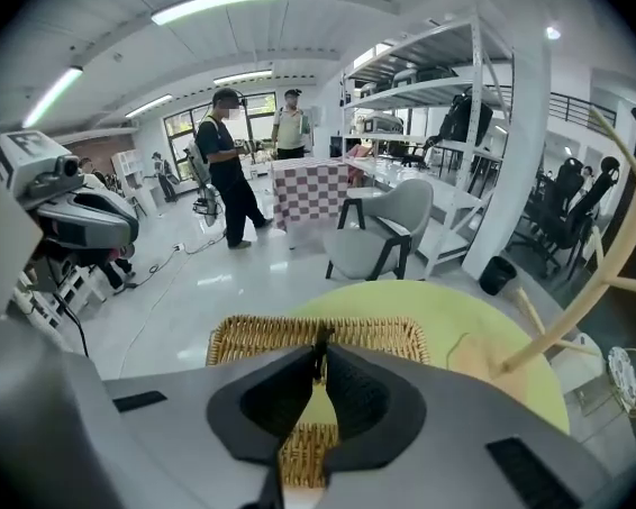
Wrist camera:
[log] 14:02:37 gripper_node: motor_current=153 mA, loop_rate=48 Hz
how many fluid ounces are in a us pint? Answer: there are 16 fluid ounces in a us pint.
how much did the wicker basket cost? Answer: can't tell from a photo
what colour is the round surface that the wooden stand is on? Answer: green
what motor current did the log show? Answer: 153 mA
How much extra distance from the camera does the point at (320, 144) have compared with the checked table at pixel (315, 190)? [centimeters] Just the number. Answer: 335
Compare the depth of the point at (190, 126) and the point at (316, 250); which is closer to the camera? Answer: point at (316, 250)
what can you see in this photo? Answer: a wicker basket, a round green table, an armchair, a checkered cloth, metal shelves, some office chairs, a black bin, a wooden stand and a few people.
